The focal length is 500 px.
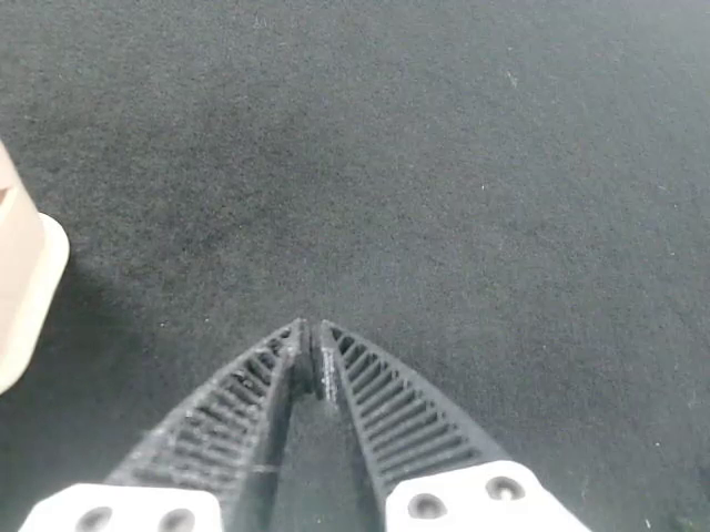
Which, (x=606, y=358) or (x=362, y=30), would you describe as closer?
(x=606, y=358)

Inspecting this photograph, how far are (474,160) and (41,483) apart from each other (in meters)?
0.22

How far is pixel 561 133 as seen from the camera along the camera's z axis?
0.910 ft

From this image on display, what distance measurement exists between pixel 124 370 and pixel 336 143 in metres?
0.14

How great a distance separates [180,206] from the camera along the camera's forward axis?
0.21 meters

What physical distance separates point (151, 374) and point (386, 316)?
90 mm

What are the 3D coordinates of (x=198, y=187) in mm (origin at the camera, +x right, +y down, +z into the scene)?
(-64, -30, 215)

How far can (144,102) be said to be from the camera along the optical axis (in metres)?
0.23

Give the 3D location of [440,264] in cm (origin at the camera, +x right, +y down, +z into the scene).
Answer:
(4.0, 0.2, 22.1)

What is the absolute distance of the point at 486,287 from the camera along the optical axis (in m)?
0.22

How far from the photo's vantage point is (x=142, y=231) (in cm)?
20.0

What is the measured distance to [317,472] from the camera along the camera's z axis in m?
0.17

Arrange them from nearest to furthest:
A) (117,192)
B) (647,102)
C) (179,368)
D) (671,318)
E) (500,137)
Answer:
1. (179,368)
2. (117,192)
3. (671,318)
4. (500,137)
5. (647,102)

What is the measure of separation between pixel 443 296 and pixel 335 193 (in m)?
0.07

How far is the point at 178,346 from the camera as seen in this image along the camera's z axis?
0.18 m

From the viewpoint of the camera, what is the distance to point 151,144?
220 mm

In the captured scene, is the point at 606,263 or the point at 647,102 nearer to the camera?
the point at 606,263

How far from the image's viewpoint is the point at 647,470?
0.20 meters

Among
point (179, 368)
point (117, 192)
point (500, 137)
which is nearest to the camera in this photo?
point (179, 368)

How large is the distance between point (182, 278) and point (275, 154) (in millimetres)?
74

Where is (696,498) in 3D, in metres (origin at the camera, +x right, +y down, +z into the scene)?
(0.135, 0.093, 0.194)

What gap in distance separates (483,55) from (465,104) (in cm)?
4.5

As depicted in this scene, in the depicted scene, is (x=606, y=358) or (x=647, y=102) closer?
(x=606, y=358)
